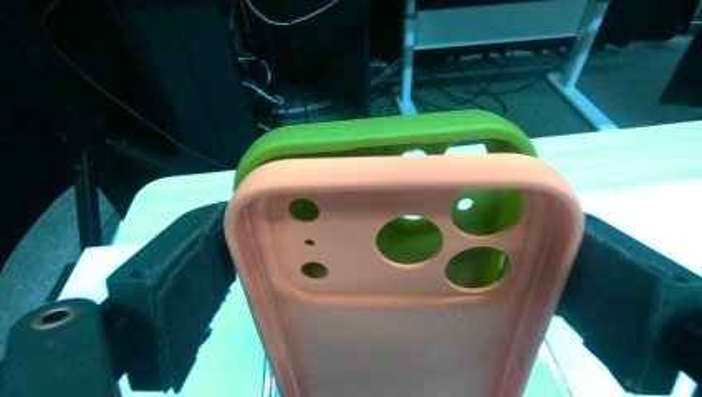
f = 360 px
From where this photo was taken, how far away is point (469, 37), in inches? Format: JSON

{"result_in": 58.7}

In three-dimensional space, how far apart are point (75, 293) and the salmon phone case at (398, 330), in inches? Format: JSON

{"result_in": 9.7}

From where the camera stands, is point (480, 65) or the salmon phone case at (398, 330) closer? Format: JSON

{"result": "salmon phone case at (398, 330)"}

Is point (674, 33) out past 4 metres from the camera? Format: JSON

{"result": false}

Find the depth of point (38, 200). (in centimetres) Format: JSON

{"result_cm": 96.7}

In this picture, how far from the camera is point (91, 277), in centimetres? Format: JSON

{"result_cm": 24.8}

